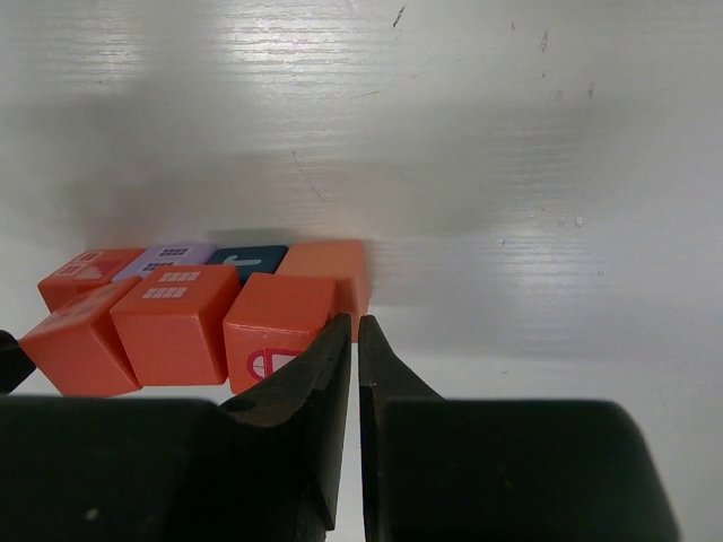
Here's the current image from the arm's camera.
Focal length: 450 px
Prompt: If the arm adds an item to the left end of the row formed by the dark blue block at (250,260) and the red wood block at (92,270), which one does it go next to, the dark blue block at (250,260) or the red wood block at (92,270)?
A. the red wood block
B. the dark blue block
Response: A

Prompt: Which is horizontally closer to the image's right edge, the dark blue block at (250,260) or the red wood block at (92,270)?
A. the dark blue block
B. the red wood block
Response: A

